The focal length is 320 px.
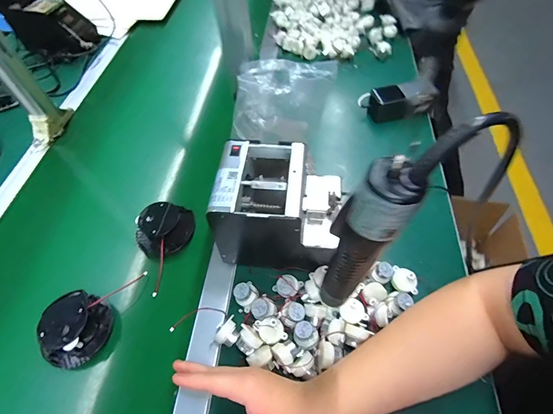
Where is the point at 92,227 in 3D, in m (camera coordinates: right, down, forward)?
(-0.471, 0.054, 0.828)

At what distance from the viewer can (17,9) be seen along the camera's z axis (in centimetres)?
77.2

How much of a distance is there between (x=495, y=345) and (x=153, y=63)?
100.1 centimetres

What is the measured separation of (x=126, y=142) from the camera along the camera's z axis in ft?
2.99

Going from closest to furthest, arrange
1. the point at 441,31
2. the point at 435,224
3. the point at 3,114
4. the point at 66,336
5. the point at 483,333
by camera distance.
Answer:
the point at 483,333
the point at 66,336
the point at 435,224
the point at 3,114
the point at 441,31

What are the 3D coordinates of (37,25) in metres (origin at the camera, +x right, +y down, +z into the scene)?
(-0.593, -0.450, 0.804)

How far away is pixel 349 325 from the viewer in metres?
0.42

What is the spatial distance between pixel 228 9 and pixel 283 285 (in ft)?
1.34

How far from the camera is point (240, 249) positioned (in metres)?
0.51

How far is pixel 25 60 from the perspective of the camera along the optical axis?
0.85m

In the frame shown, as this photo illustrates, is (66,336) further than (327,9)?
No

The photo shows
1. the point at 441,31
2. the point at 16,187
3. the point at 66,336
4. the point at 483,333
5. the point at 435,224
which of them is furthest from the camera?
the point at 441,31

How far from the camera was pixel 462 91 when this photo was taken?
66.25 inches

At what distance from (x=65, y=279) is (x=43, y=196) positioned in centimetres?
19.8

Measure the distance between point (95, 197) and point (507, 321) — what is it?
882 mm

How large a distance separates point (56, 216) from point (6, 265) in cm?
14.5

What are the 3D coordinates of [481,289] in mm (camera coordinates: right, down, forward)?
(236, 95, 373)

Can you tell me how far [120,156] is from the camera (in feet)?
2.93

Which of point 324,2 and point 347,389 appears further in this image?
point 324,2

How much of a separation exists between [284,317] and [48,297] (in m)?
0.60

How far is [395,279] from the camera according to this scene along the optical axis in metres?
0.46

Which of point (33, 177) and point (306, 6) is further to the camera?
point (306, 6)

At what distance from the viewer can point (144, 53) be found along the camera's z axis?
0.93 m
